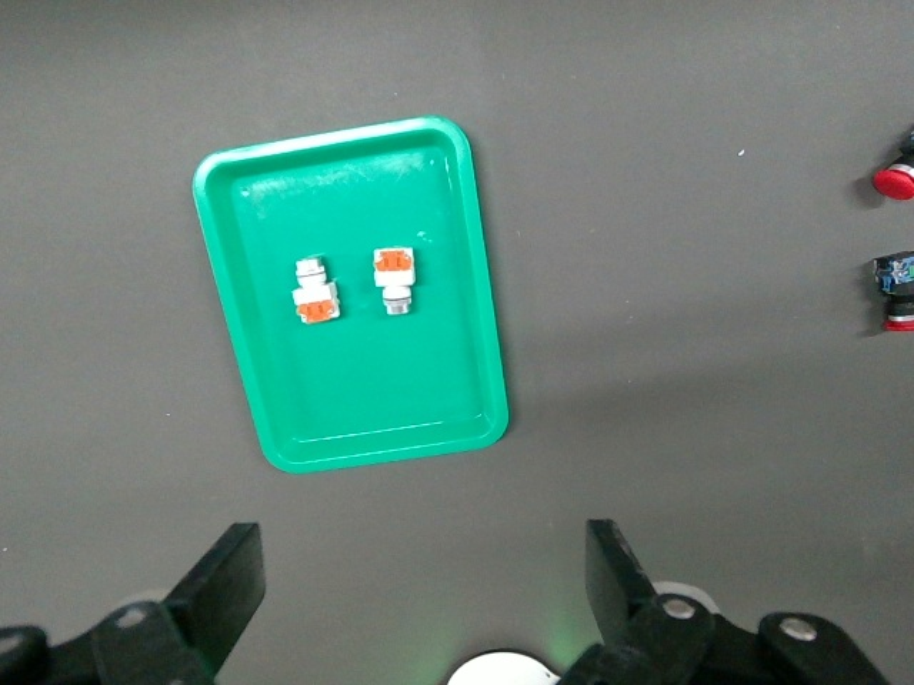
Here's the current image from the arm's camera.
Teleop check — nudging the hand 30 inches forward, would it still be short of the green tray at (x=470, y=284)? Write 1 for yes and 0 for no. -> 0
to reach the green tray at (x=470, y=284) do the jaws go right? Write 1 for yes and 0 for no. -> 1
Does the hand have to go higher or lower in its camera image to point at the green tray at (x=470, y=284)? -> up
